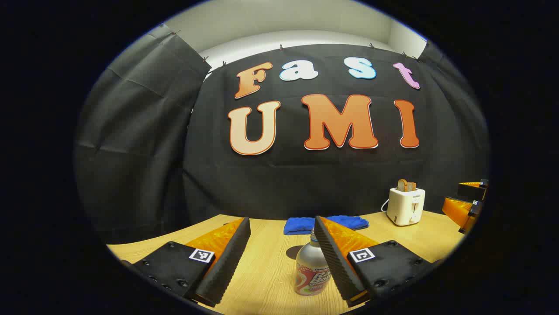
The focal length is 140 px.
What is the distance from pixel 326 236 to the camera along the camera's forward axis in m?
0.103

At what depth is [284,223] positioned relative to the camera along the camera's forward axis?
0.556m

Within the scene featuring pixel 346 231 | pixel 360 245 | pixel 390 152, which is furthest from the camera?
pixel 390 152

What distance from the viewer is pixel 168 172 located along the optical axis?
58.8cm

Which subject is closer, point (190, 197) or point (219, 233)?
point (219, 233)

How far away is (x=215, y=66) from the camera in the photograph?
0.823 meters

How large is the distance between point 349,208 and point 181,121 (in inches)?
42.35

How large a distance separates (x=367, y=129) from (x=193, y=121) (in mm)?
950

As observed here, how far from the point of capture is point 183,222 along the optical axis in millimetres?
596

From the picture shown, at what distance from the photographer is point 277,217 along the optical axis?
59.5 cm

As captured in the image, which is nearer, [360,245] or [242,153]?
[360,245]

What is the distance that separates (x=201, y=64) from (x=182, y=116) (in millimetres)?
640

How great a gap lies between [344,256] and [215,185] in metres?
0.694

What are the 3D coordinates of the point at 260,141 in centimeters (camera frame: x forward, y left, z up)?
(62.1, 8.4, 9.5)

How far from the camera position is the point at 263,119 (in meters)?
0.634

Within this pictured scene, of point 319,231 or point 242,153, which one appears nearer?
point 319,231

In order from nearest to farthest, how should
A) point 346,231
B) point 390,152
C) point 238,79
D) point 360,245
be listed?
point 360,245
point 346,231
point 390,152
point 238,79

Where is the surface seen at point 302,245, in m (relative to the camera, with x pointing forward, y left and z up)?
(0.354, -0.074, -0.303)

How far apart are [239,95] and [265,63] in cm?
30.3

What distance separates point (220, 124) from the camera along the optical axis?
68.6cm

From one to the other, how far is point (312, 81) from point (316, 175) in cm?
54.1

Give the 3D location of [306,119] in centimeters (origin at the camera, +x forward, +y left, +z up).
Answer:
(59.7, -12.5, 20.6)

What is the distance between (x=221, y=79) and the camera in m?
0.743
